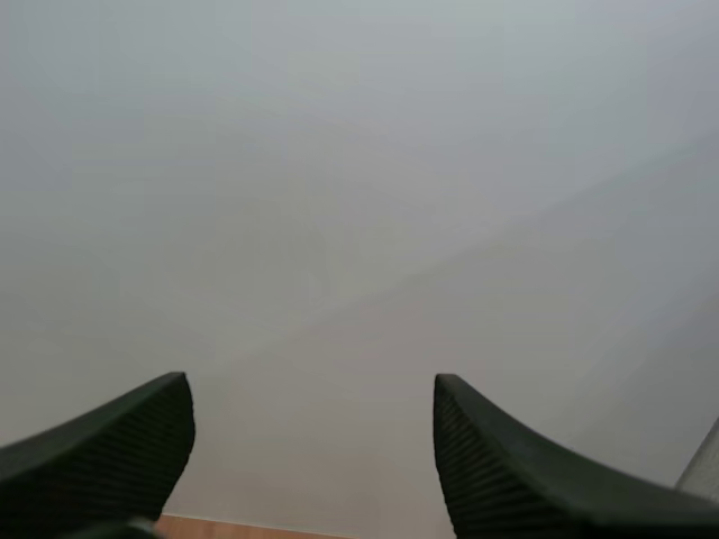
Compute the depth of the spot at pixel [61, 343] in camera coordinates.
about 0.429 m
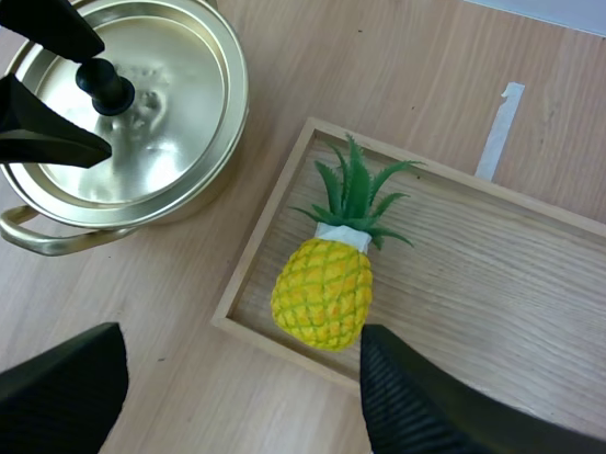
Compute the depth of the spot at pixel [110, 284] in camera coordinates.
about 0.315 m
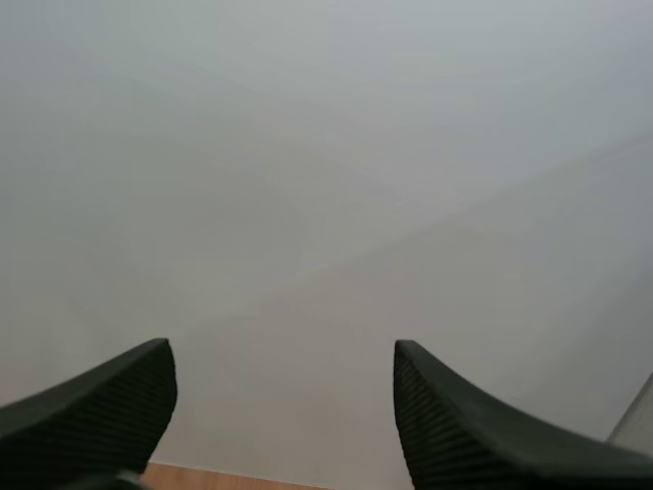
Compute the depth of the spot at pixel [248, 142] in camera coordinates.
about 0.339 m
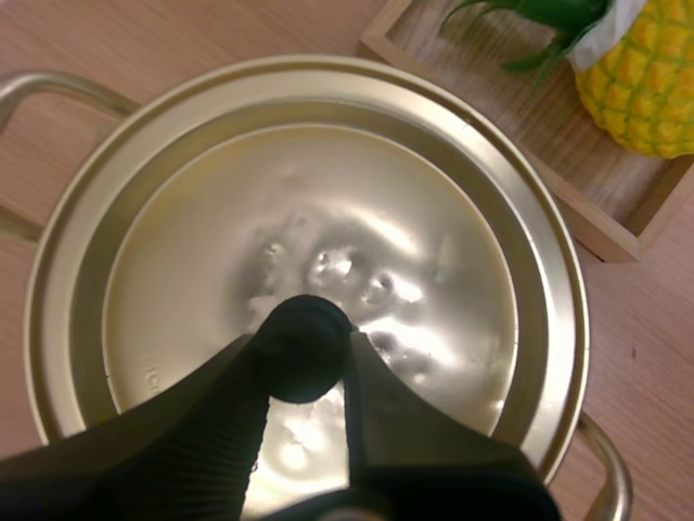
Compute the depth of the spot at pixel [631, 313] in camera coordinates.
about 0.214 m
